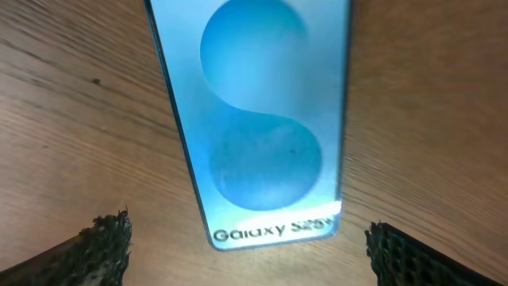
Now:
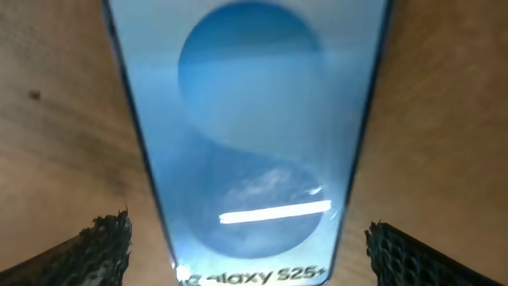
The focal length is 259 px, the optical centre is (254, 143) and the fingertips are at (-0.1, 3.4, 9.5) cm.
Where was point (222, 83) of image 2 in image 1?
[233, 58]
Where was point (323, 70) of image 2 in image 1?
[307, 43]
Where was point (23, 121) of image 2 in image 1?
[88, 102]
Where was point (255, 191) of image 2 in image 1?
[265, 147]
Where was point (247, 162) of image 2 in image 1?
[256, 123]
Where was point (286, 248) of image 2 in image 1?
[295, 198]
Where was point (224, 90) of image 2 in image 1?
[235, 65]
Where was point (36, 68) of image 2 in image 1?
[97, 61]
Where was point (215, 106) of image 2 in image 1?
[229, 78]
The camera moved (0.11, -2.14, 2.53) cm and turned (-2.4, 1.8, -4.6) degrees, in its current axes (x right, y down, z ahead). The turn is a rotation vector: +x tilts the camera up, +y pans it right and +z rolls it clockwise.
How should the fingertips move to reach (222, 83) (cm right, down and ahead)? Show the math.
In image 1: (233, 58)
Lens distortion: small
With the camera's turn undone = (233, 58) rotated by (2.4, -1.8, 4.6) degrees = (232, 44)
Disparity in y = 44 - 83 = -39 px
Pixels from centre = 44 - 143 = -99 px
Depth = (focal length * move down - pixels from centre * move ahead) / disparity = (259 * (-2.14) - (-99) * 2.53) / (-39) = (-554.26 - (-250.47)) / (-39) = -303.79 / (-39) = 7.8 cm
Right of the camera = (x - centre x) * depth / focal length = (222 - 254) * 7.8 / 259 = -1.0 cm
Down from the camera = (y - centre y) * depth / focal length = (83 - 143) * 7.8 / 259 = -1.8 cm
From the fingertips = (right, down, depth) - fingertips = (-1.0, -1.8, 7.8) - (-0.1, 3.4, 9.5) = (-0.9, -5.2, -1.7) cm
Between the fingers? no
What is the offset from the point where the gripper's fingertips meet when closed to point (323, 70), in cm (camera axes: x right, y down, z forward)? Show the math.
In image 1: (307, 43)
Lens distortion: small
With the camera's turn undone = (307, 43) rotated by (2.4, -1.8, 4.6) degrees = (308, 35)
Disparity in y = 35 - 70 = -35 px
Pixels from centre = 35 - 143 = -108 px
Depth = (focal length * move down - pixels from centre * move ahead) / disparity = (259 * (-2.14) - (-108) * 2.53) / (-35) = (-554.26 - (-273.24)) / (-35) = -281.02 / (-35) = 8.0 cm
Right of the camera = (x - centre x) * depth / focal length = (323 - 254) * 8.0 / 259 = 2.1 cm
Down from the camera = (y - centre y) * depth / focal length = (70 - 143) * 8.0 / 259 = -2.3 cm
From the fingertips = (right, down, depth) - fingertips = (2.1, -2.3, 8.0) - (-0.1, 3.4, 9.5) = (2.2, -5.7, -1.5) cm
Between the fingers? no
